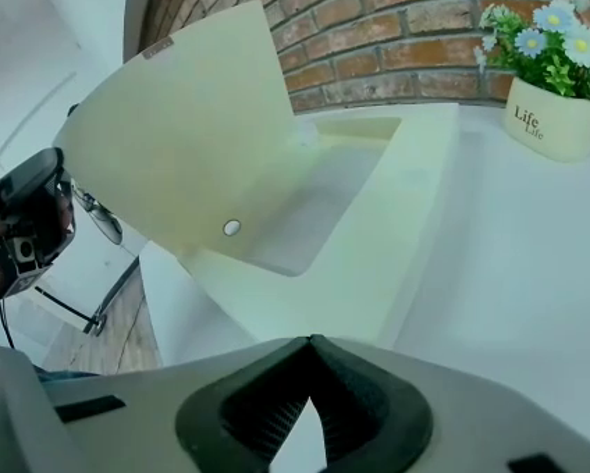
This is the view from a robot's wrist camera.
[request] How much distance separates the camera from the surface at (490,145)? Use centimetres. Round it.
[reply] Maybe 20 centimetres.
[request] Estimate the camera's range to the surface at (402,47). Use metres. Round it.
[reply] Looks like 0.28 metres.
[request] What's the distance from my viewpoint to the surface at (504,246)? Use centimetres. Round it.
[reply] 13 centimetres or so.
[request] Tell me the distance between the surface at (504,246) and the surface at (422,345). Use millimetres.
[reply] It comes to 112 millimetres.
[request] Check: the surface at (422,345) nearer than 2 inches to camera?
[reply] nope
